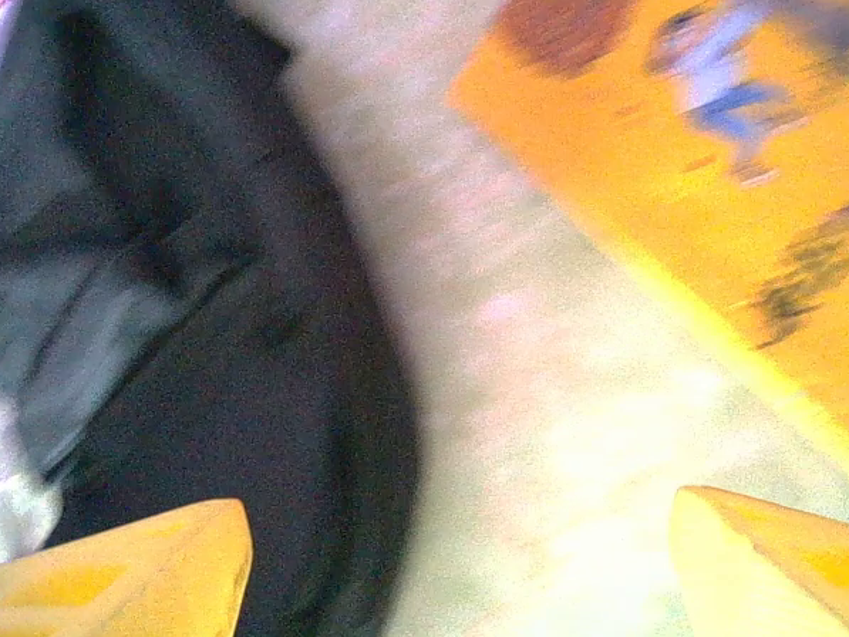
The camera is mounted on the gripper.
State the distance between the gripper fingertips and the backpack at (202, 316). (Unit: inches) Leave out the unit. 8.4
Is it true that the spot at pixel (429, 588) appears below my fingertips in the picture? yes
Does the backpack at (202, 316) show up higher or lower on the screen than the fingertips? higher
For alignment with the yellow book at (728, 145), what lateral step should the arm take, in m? 0.087 to the right
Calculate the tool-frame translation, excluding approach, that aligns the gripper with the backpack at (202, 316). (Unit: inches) 4.7 to the left; 1.8 down
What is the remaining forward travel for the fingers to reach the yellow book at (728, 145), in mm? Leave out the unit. 109
